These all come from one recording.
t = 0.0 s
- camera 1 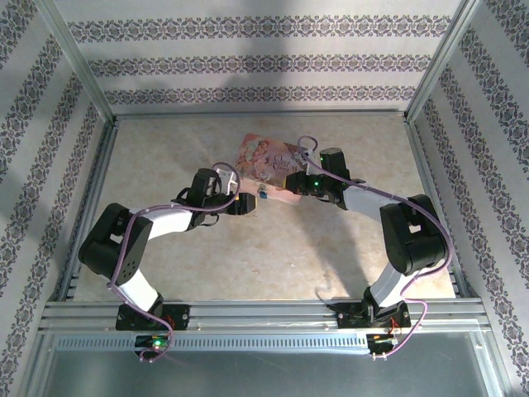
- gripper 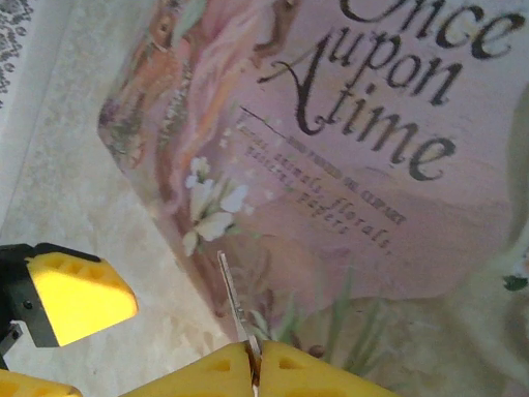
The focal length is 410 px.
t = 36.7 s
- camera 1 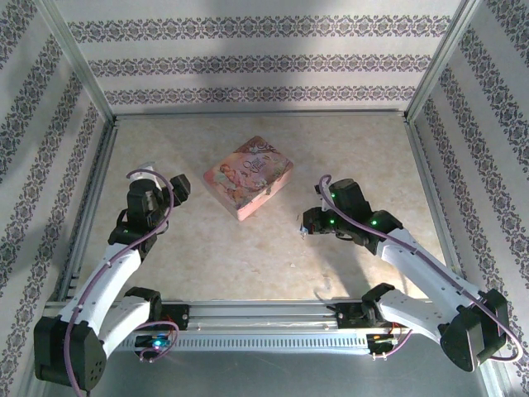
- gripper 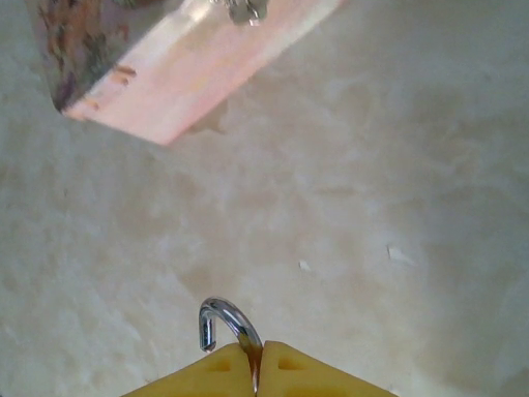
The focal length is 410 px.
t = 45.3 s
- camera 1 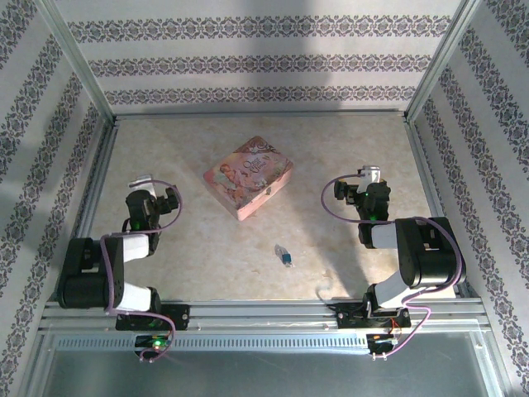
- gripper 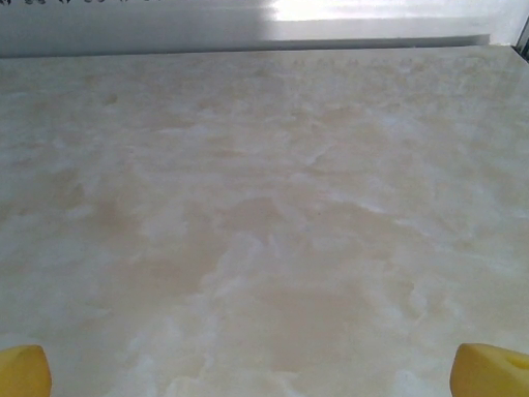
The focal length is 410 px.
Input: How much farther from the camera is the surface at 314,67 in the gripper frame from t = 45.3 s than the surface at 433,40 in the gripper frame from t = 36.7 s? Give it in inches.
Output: 6.0 inches
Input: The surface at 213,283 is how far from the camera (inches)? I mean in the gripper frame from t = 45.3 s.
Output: 8.2 inches
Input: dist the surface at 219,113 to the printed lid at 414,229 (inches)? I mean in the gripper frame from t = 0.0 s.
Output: 3.4 inches
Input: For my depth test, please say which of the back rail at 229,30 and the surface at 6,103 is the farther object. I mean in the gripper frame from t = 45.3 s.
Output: the back rail at 229,30
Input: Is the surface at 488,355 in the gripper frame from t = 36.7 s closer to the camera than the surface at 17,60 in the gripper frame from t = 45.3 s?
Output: yes
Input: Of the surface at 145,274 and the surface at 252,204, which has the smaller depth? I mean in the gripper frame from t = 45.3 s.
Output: the surface at 145,274
